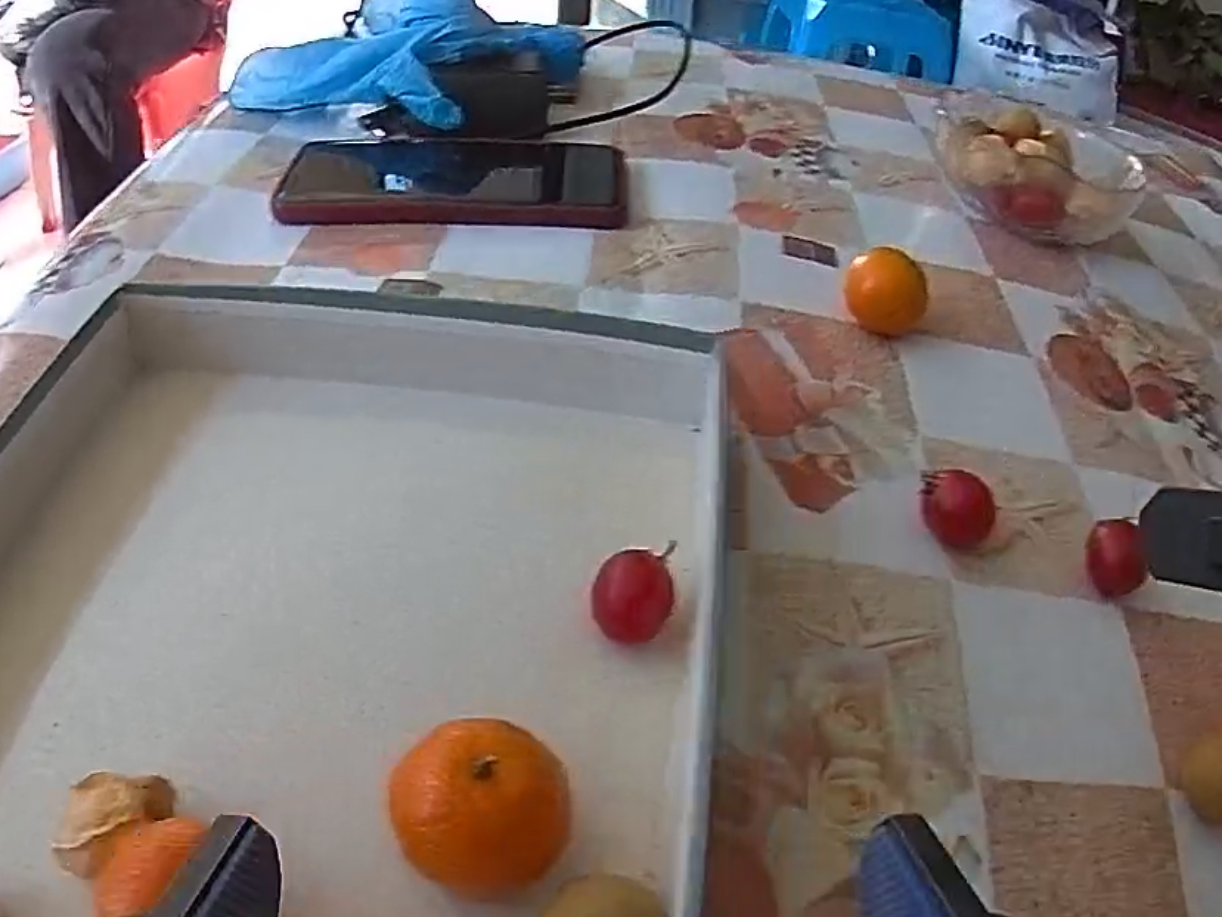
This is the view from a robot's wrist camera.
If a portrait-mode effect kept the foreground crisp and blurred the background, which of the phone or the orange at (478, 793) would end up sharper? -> the orange
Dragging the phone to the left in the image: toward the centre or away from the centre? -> away from the centre
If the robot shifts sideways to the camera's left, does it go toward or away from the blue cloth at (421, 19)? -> toward
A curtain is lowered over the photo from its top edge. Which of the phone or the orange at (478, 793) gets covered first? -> the phone
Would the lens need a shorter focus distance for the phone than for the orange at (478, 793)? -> no
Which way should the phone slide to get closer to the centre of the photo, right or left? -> right
